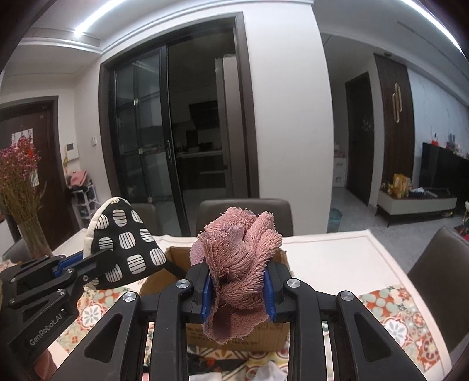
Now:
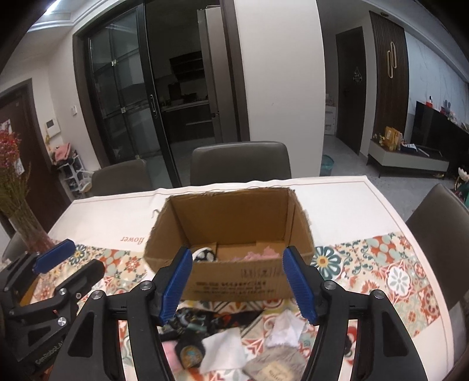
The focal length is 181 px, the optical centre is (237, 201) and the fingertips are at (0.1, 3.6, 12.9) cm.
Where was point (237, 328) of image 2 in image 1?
[219, 373]
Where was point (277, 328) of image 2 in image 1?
[259, 376]
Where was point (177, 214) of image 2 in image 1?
[175, 266]
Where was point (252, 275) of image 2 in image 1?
[239, 326]
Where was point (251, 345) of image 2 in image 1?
out of view
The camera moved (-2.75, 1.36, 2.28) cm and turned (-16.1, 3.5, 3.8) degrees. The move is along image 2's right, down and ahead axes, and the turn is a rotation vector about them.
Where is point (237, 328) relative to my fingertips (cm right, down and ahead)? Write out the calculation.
In image 1: (219, 373)
Lens distortion: too large to triangulate
Estimated depth ≈ 25.4 cm
Right of the camera ≈ 0.0 cm
Down from the camera ≈ 21.7 cm
From the fingertips = (right, down, depth) - fingertips = (0.0, 21.7, 25.4) - (0.1, 3.6, 12.9) = (-0.1, 18.1, 12.5) cm
If I closed now, would that point be between the fingertips? no
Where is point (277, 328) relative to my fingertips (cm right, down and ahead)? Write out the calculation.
In image 1: (259, 376)
Lens distortion: too large to triangulate
Estimated depth ≈ 23.9 cm
Right of the camera ≈ 6.6 cm
Down from the camera ≈ 20.7 cm
From the fingertips = (right, down, depth) - fingertips = (6.6, 20.7, 23.9) - (0.1, 3.6, 12.9) = (6.5, 17.1, 11.0) cm
If I closed now, would that point be between the fingertips? no
